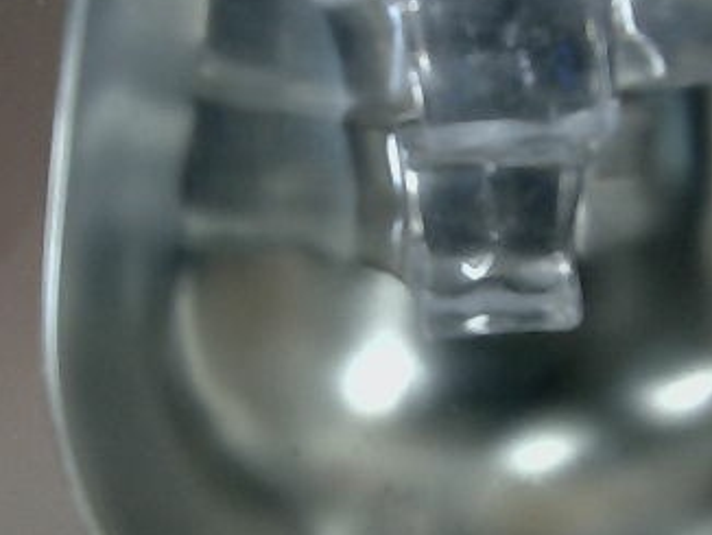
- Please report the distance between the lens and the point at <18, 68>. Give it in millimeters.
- ~291 millimeters
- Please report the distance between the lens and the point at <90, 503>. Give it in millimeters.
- ~156 millimeters
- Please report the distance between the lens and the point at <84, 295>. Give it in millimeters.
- ~184 millimeters
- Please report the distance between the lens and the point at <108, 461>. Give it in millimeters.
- ~163 millimeters
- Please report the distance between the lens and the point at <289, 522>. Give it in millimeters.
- ~162 millimeters
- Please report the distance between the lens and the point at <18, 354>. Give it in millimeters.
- ~364 millimeters
